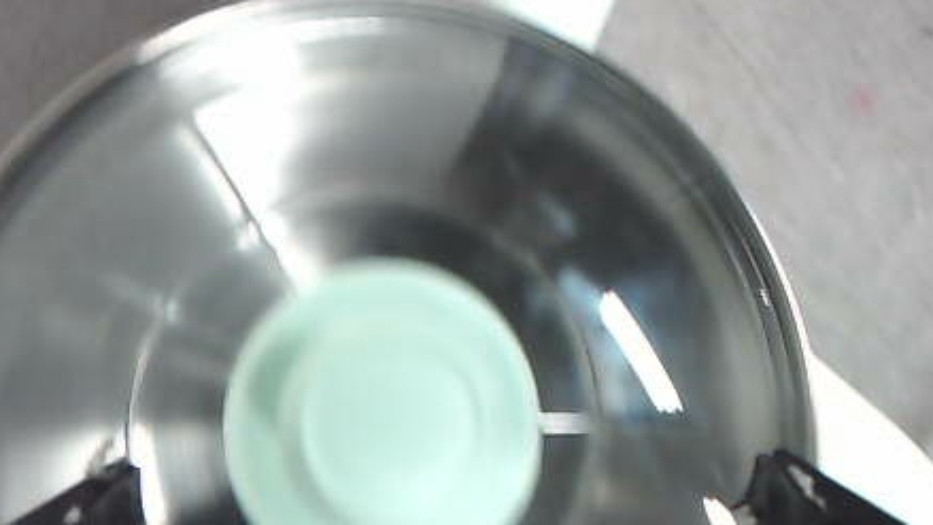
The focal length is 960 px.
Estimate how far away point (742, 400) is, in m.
0.179
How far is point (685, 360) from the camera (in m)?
0.183
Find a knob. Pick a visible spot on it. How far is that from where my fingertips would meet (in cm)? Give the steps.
Where the fingertips would meet: at (459, 485), depth ≈ 12.3 cm
Knob: at (381, 428), depth ≈ 12.7 cm
Ahead = object depth - fingertip depth = 12.7 - 12.3 = 0.4 cm
Right of the fingertips ≈ -1.0 cm
Down from the fingertips ≈ -0.7 cm
Distance = √(ahead² + right² + down²) = √(0.4² + (-1.0)² + (-0.7)²) = 1.3 cm
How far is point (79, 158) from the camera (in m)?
0.171
